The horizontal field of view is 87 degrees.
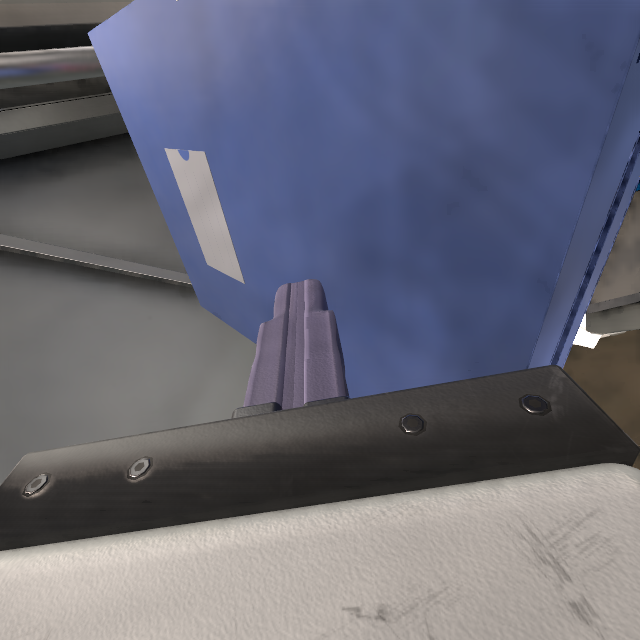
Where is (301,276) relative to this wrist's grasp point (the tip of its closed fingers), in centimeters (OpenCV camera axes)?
(-0.3, -1.7, 4.5)

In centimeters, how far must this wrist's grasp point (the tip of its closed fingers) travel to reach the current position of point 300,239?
4.4

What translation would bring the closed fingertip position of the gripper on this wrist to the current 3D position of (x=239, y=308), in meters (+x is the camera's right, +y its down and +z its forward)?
(-0.063, -0.001, 0.144)

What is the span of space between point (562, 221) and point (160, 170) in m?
0.28

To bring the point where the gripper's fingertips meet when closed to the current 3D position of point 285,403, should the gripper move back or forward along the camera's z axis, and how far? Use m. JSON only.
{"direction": "back", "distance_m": 0.065}

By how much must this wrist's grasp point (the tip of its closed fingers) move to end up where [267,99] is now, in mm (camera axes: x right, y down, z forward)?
(-15, -87, -7)

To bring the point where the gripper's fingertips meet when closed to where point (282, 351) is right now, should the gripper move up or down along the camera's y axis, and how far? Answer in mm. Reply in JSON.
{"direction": "down", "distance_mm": 19}

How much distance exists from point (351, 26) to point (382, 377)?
0.500 ft

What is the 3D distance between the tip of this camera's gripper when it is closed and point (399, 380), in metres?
0.07

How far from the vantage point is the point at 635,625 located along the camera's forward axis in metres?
0.03

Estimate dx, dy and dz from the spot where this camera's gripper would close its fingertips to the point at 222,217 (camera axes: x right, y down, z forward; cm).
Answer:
(-5.9, -6.2, 7.9)

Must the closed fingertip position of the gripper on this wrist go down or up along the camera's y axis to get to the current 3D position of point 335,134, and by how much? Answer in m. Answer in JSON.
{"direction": "up", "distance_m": 0.063}

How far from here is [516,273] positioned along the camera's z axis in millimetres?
106

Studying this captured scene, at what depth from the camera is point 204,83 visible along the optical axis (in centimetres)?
17.1

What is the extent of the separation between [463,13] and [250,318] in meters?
0.24

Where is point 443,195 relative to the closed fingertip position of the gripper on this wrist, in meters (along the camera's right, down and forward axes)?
(0.048, -0.032, -0.042)

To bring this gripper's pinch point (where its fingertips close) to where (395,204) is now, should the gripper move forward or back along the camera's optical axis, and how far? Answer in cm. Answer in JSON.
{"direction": "back", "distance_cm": 2.7}

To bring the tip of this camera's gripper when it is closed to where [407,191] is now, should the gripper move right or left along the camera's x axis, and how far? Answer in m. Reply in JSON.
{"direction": "right", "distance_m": 0.039}

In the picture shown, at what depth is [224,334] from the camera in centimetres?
48.4

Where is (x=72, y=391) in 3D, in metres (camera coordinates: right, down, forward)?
(-0.286, 0.083, 0.388)
